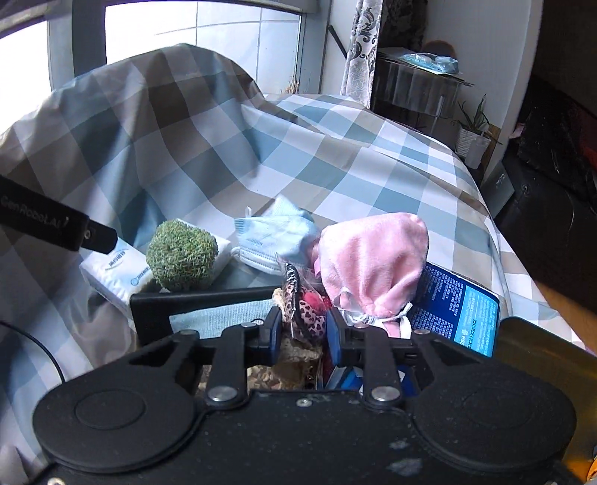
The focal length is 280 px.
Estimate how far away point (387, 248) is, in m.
0.172
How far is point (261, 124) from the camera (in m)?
0.458
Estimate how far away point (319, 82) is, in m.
1.205
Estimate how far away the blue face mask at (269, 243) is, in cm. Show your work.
Physical size ≈ 7.5 cm
Opposite edges: (241, 259), (313, 220)
Apparent size = √((313 - 241)² + (259 - 220)²) = 82 px
Depth = focal length × physical size / apparent size = 280 × 7.5 / 82 = 25.6 cm
